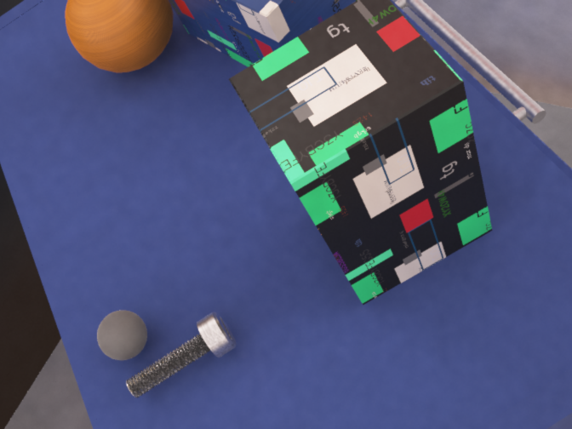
Can you tell how far the ball at (122, 334) is from the camera?
[a] 40 cm
[b] 24 cm
-> a
Can you tell how far the spot at pixel (534, 242) is from the camera?
[a] 396 cm
[b] 182 cm
[c] 83 cm
[d] 38 cm
-> d
Can you tell how far the spot at pixel (551, 422) is from the camera?
[a] 5 cm
[b] 34 cm
[c] 17 cm
[d] 9 cm
-> b
Can you tell how far the box at (372, 142) is from the camera?
[a] 29 cm
[b] 15 cm
-> a
Can you tell how far the spot at pixel (48, 72) is from the camera?
[a] 27 cm
[b] 58 cm
-> b
